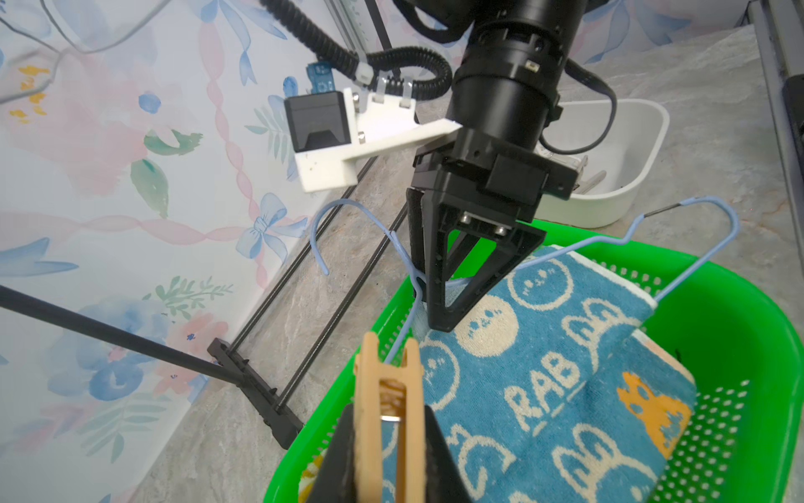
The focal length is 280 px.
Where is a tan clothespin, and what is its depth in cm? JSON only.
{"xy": [389, 392], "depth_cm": 8.7}
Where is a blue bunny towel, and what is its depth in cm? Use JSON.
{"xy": [559, 399], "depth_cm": 18.6}
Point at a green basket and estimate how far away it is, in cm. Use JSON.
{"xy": [718, 323], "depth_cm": 19.5}
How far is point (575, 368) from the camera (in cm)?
19.2
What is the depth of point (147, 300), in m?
0.473
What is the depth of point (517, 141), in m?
0.148
